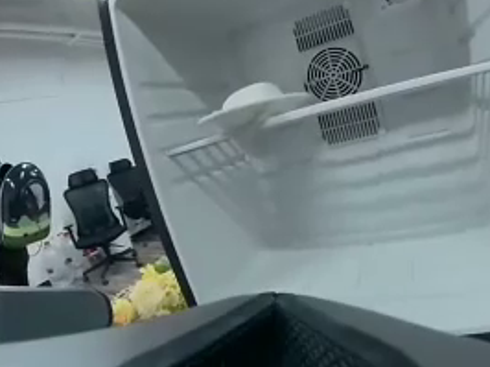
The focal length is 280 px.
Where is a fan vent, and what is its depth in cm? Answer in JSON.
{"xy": [328, 24], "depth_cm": 38.2}
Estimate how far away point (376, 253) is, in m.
0.358
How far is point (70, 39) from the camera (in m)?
3.123
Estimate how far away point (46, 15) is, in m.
2.758
